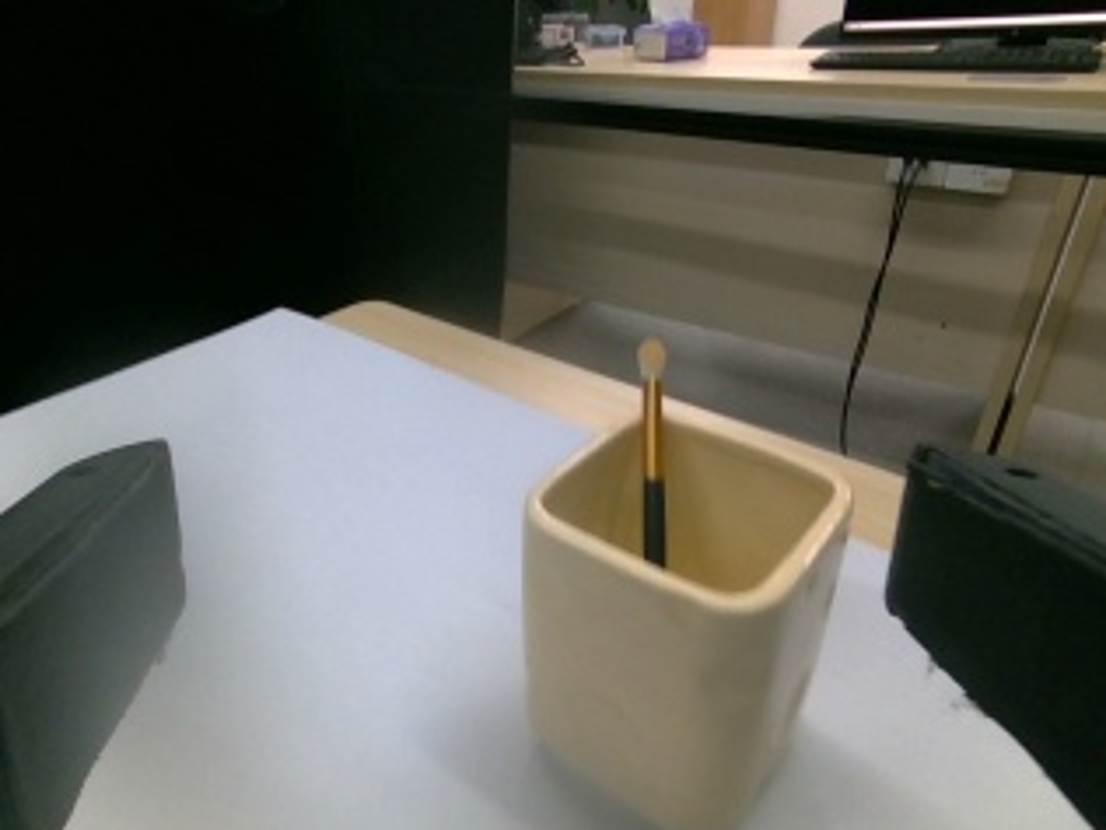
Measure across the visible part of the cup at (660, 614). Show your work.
Physical size ~ 12.7 cm
Edge pixels: (605, 789), (718, 435)
Apparent size = sqrt((718 - 605)**2 + (789 - 435)**2) = 372 px
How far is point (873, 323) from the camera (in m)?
1.38
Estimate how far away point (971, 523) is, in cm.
7.9
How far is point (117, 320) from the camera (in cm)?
110.2
